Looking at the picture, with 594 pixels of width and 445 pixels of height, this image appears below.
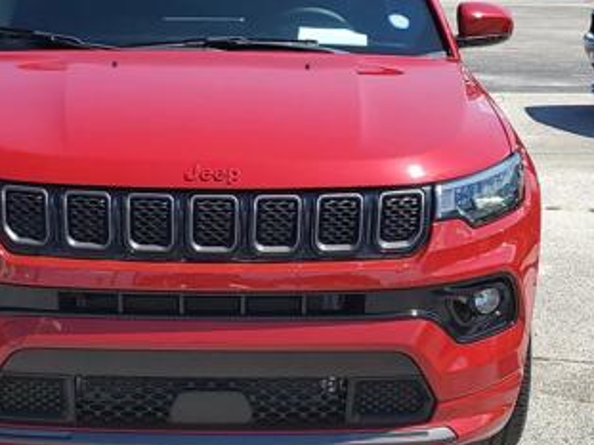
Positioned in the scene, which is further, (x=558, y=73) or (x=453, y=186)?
(x=558, y=73)

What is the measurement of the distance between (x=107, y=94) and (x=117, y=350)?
2.92 feet

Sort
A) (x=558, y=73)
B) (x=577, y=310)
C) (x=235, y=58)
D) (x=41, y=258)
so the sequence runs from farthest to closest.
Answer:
(x=558, y=73) → (x=577, y=310) → (x=235, y=58) → (x=41, y=258)

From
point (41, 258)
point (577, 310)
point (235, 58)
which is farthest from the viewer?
point (577, 310)

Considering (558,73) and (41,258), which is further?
(558,73)

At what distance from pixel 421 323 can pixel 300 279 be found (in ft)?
1.09

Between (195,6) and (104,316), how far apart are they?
1728 millimetres

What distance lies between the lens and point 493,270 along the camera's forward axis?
364cm

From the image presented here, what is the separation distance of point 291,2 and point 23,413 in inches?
78.8

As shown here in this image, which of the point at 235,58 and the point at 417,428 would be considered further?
the point at 235,58

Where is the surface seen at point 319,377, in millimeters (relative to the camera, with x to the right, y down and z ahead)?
(57, 389, 3460)

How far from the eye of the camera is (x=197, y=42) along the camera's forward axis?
4605mm

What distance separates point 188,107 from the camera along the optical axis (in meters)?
3.84

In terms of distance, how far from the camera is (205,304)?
11.4 ft

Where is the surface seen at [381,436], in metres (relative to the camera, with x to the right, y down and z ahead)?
(0.22, 0.55, 3.56)

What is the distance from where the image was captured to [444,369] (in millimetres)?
3566

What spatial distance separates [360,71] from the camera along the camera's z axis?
4.33 meters

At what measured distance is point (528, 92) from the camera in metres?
12.9

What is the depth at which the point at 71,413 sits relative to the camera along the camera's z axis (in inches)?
137

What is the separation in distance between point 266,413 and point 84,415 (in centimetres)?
47

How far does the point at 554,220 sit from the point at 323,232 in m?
4.46

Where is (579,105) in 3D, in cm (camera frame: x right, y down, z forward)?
(247, -102, 1215)

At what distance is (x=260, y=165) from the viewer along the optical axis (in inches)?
139
